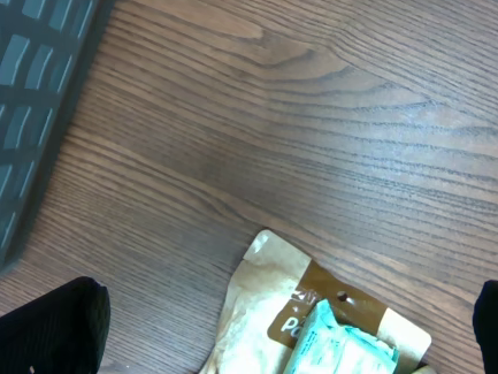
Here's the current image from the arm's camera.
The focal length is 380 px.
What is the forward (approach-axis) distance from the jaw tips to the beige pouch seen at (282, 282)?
~13.3 centimetres.

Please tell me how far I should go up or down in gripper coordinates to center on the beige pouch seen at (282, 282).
Down by 11.9 centimetres.

